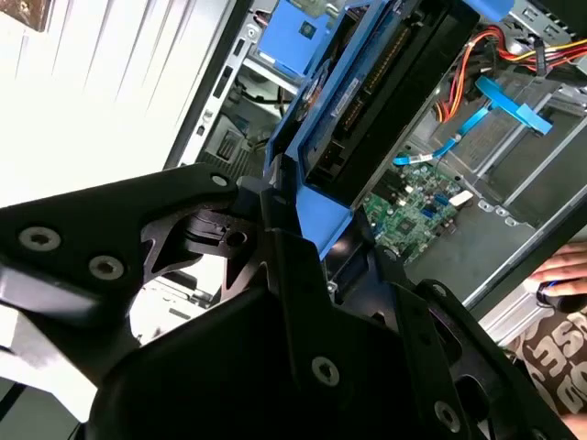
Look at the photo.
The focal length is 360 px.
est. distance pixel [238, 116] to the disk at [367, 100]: 35.4 centimeters
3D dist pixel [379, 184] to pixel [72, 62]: 41.4 centimeters
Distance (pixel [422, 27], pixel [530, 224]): 31.2 centimeters
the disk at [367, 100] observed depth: 12.9 centimeters
